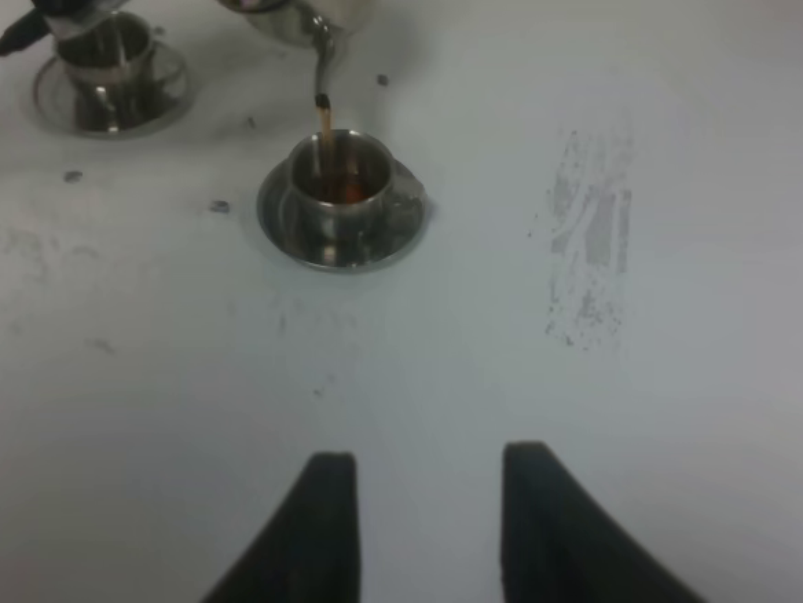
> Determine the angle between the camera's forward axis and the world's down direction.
37 deg
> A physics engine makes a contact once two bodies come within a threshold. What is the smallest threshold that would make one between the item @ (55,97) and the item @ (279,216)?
8.4 centimetres
